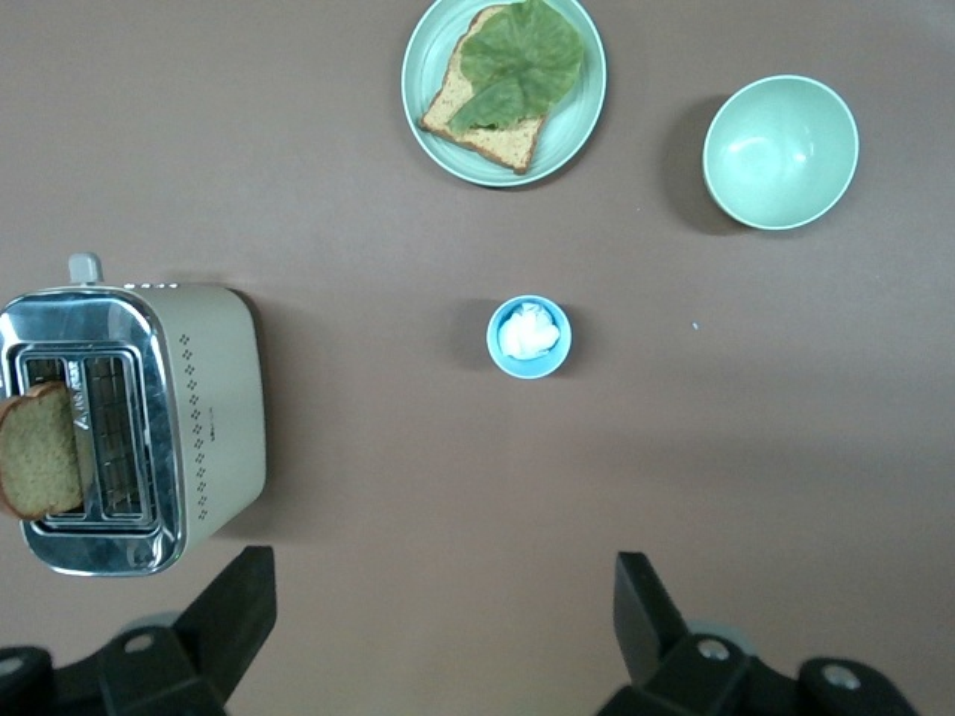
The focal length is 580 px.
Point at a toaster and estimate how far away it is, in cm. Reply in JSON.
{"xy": [209, 418], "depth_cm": 53.8}
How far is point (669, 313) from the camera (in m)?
0.601
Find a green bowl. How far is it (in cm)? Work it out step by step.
Location: (779, 151)
Opposite edges: (703, 152), (858, 152)
Span in pixels = 858 - 703 = 155 px
Physical span ≈ 13.5 cm
Distance from the camera = focal length · physical span / span in pixels = 580 · 13.5 / 155 = 50.5 cm
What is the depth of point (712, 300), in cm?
59.4
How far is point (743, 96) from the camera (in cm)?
52.6
